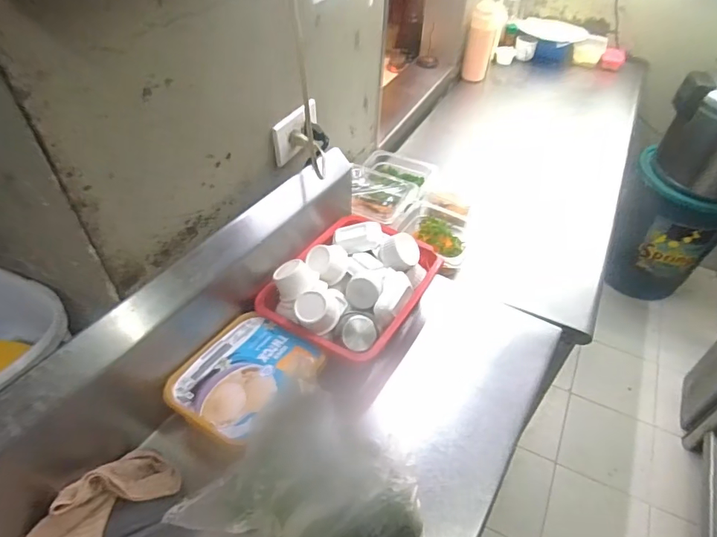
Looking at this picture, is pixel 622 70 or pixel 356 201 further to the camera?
pixel 622 70

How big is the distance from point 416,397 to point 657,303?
5.054ft

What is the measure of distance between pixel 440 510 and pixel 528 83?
164.2 cm

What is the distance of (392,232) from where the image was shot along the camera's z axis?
2.712ft

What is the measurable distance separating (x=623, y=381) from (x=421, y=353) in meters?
1.216

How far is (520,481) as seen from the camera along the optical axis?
4.404ft

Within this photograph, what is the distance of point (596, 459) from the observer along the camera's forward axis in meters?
1.403

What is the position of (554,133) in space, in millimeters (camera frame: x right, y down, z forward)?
(754, -516, 1779)

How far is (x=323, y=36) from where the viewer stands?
80.4 centimetres

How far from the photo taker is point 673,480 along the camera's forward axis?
1.342 m

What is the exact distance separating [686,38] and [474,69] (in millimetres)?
806

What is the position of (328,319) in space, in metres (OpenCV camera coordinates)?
(-0.045, 0.079, 0.707)

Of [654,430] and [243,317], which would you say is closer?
[243,317]

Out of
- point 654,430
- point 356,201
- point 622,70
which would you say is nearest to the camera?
point 356,201

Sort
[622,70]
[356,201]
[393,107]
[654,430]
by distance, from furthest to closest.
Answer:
[622,70] → [654,430] → [393,107] → [356,201]

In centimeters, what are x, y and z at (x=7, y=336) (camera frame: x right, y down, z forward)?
(-51.4, 10.1, 70.5)

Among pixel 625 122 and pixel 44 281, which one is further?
pixel 625 122

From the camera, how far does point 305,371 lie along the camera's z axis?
585mm

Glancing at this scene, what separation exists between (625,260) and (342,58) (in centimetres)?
139.2

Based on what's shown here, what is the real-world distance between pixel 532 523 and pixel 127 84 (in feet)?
4.610

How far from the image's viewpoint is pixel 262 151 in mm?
745

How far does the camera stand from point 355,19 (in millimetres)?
881

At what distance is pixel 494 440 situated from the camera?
2.169 ft
